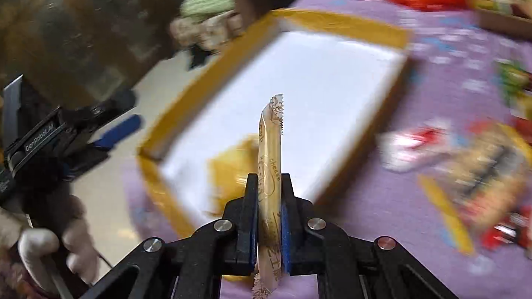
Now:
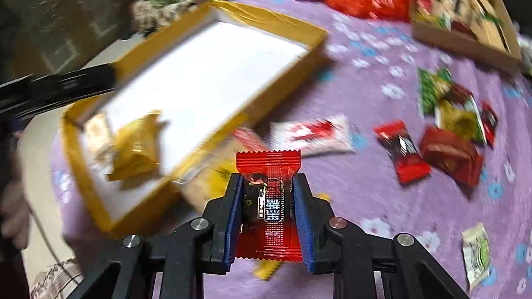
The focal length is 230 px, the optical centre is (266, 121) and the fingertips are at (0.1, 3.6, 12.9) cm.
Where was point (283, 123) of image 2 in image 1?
[389, 134]
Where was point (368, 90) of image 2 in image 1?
[455, 88]
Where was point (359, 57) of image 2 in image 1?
[437, 54]
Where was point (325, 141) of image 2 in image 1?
[437, 148]
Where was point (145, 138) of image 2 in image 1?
[247, 167]
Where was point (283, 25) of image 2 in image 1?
[358, 29]
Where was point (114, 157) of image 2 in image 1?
[214, 192]
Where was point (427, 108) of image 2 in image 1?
[506, 99]
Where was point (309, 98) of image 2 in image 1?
[404, 104]
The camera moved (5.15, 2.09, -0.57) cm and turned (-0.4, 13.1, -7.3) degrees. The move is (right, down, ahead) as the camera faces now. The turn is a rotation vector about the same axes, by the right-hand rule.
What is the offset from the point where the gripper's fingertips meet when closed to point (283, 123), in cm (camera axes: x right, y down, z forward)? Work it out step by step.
Same point in image 1: (389, 134)
Lens distortion: too large to triangulate
Depth ≈ 22.2 cm
Right of the camera = (x - centre x) · depth / focal length = (283 - 266) · 22.2 / 230 = 1.6 cm
Down from the camera = (y - centre y) · depth / focal length = (123 - 121) · 22.2 / 230 = 0.2 cm
From the fingertips = (right, down, depth) - fingertips = (1.6, 0.2, 22.2) - (0.1, 3.6, 12.9) = (1.5, -3.4, 9.3) cm
Between the fingers? no
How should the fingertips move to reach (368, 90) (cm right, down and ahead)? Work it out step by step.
Same point in image 1: (455, 88)
Lens distortion: noticeable, but triangulation still works here
Without the rotation = (455, 88) rotated by (0.4, -13.1, 7.3) degrees = (382, 109)
Disparity in y = 109 - 90 = 19 px
Pixels from centre = 109 - 121 = -12 px
Depth = (focal length · move down - pixels from centre · move ahead) / disparity = (230 · 2.09 - (-12) · (-0.57)) / 19 = (480.7 - 6.84) / 19 = 473.86 / 19 = 24.9 cm
Right of the camera ≈ 12.1 cm
Down from the camera ≈ -3.6 cm
From the fingertips = (right, down, depth) - fingertips = (12.1, -3.6, 24.9) - (0.1, 3.6, 12.9) = (12.0, -7.2, 12.0) cm
Between the fingers? no
